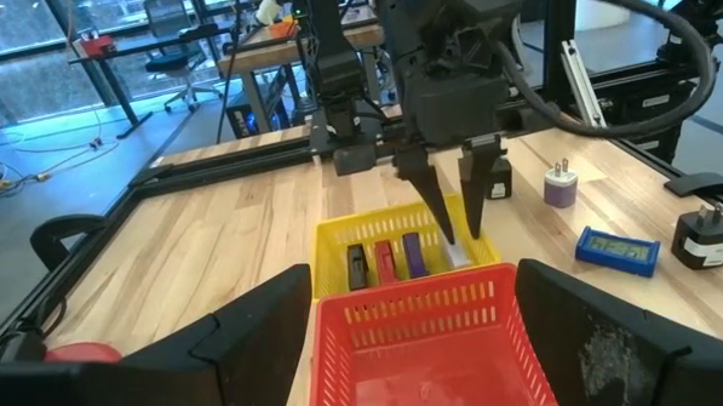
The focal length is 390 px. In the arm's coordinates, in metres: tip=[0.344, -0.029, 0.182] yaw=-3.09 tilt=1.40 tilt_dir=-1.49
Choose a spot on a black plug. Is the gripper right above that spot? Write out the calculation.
Black plug: at (704, 235)
Where the gripper would land: below the image
Gap right in the image ~ 0.225 m
Gap up in the image ~ 0.175 m
Image right, in the arm's axes = (cos(yaw), sin(yaw)) = (cos(-3.09), sin(-3.09)) = (-0.999, -0.052)
Image up, in the arm's axes = (-sin(yaw), cos(yaw)) = (0.052, -0.999)
Move = gap right * image right + gap up * image up = 0.225 * (-0.999, -0.052) + 0.175 * (0.052, -0.999) = (-0.216, -0.187) m
Target = tip + move = (0.344, -0.029) + (-0.216, -0.187) = (0.128, -0.216) m
Length of the move = sqrt((-0.216)**2 + (-0.187)**2) = 0.286 m
Lined up (within 0.02 m)? 0.286 >= 0.02, so no
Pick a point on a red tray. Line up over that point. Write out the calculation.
Red tray: at (424, 356)
Where the gripper would land: below the image
Gap right in the image ~ -0.013 m
Gap up in the image ~ 0.123 m
Image right, in the arm's axes = (cos(yaw), sin(yaw)) = (cos(-3.09), sin(-3.09)) = (-0.999, -0.052)
Image up, in the arm's axes = (-sin(yaw), cos(yaw)) = (0.052, -0.999)
Move = gap right * image right + gap up * image up = -0.013 * (-0.999, -0.052) + 0.123 * (0.052, -0.999) = (0.019, -0.122) m
Target = tip + move = (0.344, -0.029) + (0.019, -0.122) = (0.363, -0.151) m
Length of the move = sqrt(0.019**2 + (-0.122)**2) = 0.123 m
Already lined up (within 0.02 m)? 0.123 >= 0.02, so no
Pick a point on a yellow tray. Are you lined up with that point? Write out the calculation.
Yellow tray: at (378, 226)
Where the gripper would land: below the image
Gap right in the image ~ -0.041 m
Gap up in the image ~ 0.250 m
Image right, in the arm's axes = (cos(yaw), sin(yaw)) = (cos(-3.09), sin(-3.09)) = (-0.999, -0.052)
Image up, in the arm's axes = (-sin(yaw), cos(yaw)) = (0.052, -0.999)
Move = gap right * image right + gap up * image up = -0.041 * (-0.999, -0.052) + 0.250 * (0.052, -0.999) = (0.054, -0.248) m
Target = tip + move = (0.344, -0.029) + (0.054, -0.248) = (0.398, -0.277) m
Length of the move = sqrt(0.054**2 + (-0.248)**2) = 0.254 m
Lined up (within 0.02 m)? 0.254 >= 0.02, so no
